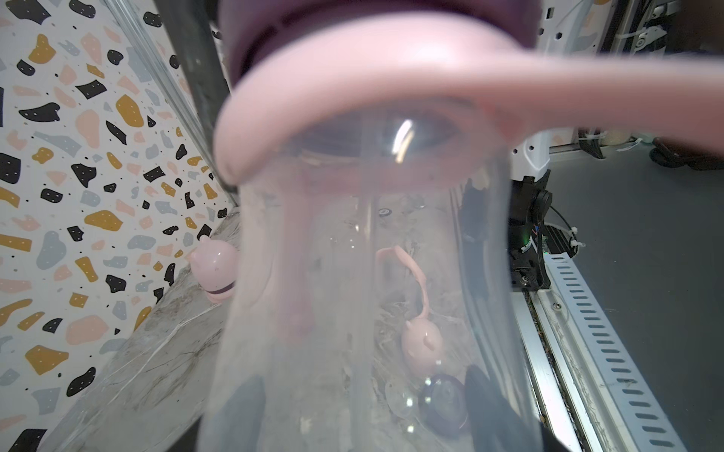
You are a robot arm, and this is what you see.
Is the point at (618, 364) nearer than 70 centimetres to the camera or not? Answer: yes
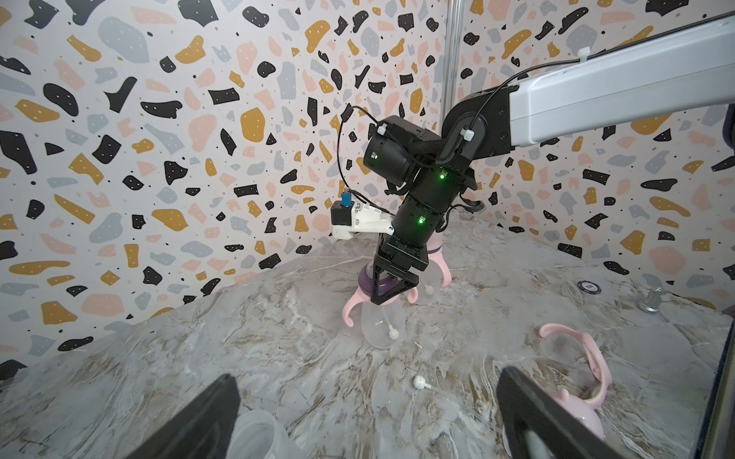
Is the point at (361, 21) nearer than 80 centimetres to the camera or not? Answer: yes
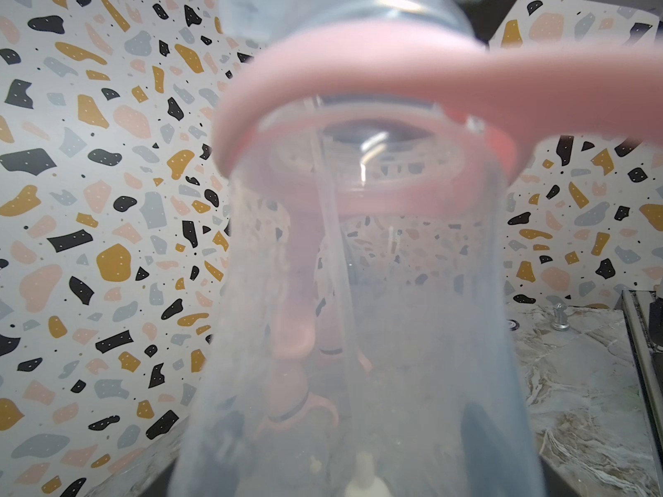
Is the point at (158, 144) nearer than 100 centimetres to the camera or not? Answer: yes
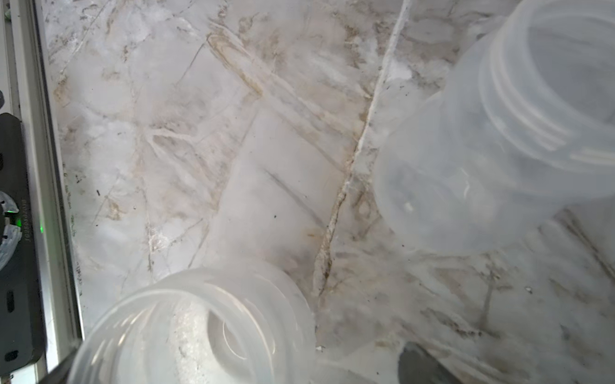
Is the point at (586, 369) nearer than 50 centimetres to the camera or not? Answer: yes
